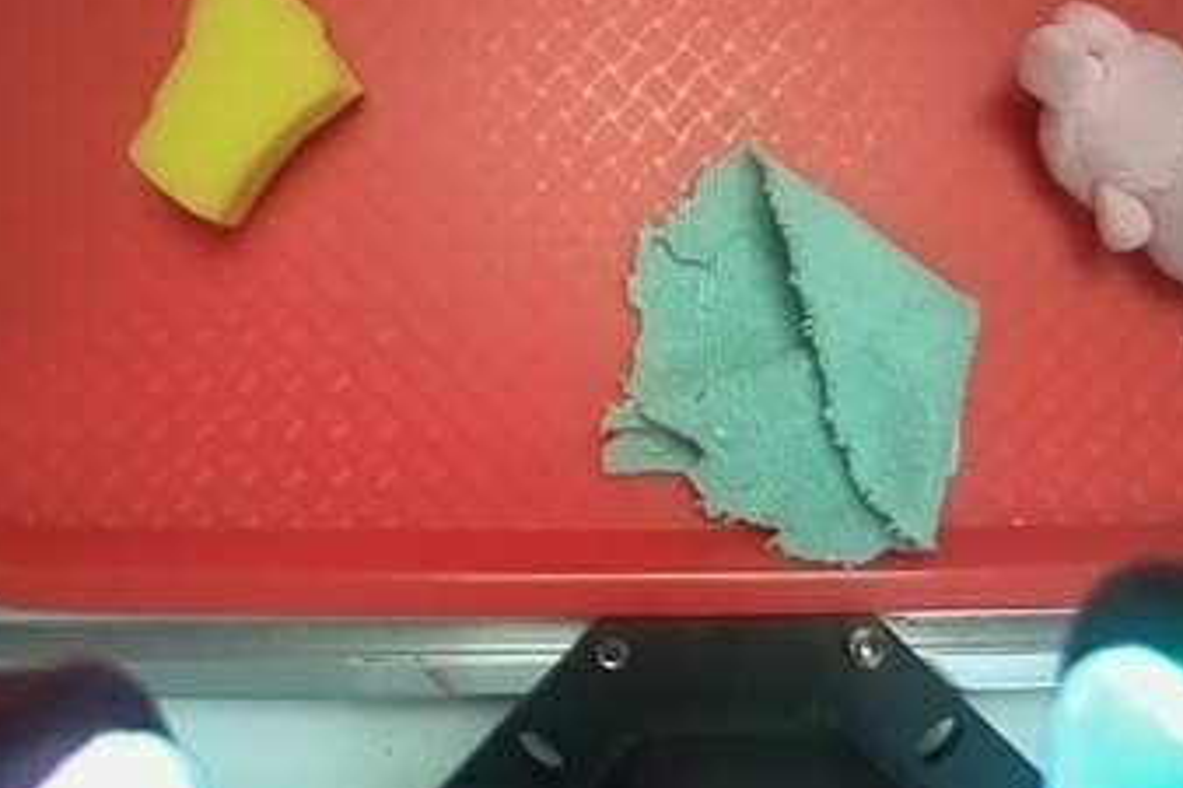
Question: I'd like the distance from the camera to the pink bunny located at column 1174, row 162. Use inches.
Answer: Close to 11 inches.

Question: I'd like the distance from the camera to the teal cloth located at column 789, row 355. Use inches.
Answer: Close to 11 inches.

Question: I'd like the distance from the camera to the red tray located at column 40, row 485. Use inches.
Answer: Close to 12 inches.

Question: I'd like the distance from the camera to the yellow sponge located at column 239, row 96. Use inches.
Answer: Close to 11 inches.

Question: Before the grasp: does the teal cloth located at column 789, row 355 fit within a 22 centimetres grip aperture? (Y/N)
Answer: Y

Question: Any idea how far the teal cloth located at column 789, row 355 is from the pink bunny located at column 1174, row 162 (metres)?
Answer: Roughly 0.11 metres.

